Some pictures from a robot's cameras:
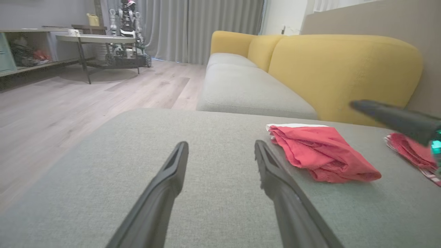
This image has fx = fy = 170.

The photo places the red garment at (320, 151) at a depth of 30.5 centimeters.
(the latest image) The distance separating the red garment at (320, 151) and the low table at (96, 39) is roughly 228.6 centimeters.
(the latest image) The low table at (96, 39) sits 171.7 centimeters from the camera.
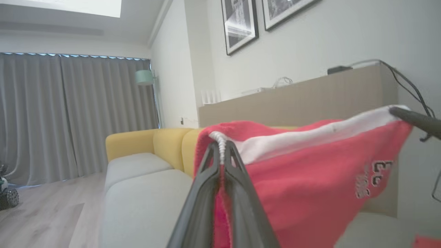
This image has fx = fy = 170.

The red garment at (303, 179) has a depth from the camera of 13.6 centimeters.
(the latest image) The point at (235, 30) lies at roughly 154.9 centimeters from the camera.
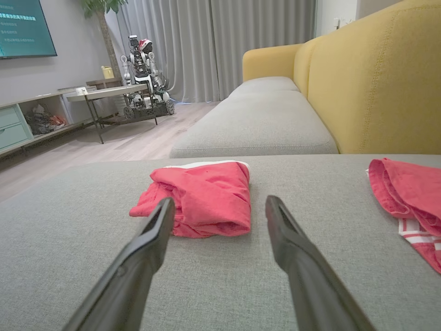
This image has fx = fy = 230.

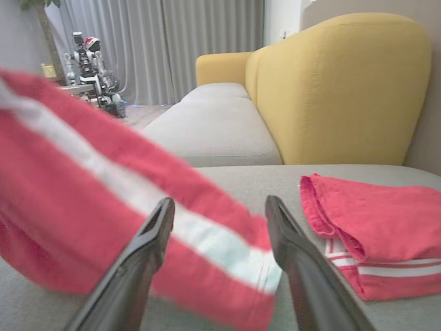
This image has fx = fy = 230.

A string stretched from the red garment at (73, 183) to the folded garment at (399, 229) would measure 31.9 centimeters.
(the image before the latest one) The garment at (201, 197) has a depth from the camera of 27.5 centimeters.
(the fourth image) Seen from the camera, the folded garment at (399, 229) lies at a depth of 23.7 centimeters.
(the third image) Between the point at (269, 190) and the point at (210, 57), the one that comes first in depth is the point at (269, 190).
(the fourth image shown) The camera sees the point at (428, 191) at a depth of 31.2 centimeters.
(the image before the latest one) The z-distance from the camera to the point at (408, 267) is 21.9 centimeters.
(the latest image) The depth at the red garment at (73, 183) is 17.4 centimeters.
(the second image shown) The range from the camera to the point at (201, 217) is 6.1 centimeters.
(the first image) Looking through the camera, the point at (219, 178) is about 28.6 centimeters away.
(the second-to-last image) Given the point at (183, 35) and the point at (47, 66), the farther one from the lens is the point at (183, 35).
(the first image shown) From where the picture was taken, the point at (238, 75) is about 115.9 centimeters away.
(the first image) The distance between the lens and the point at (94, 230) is 20.3 centimeters.
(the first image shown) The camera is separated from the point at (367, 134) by 50.6 centimeters.
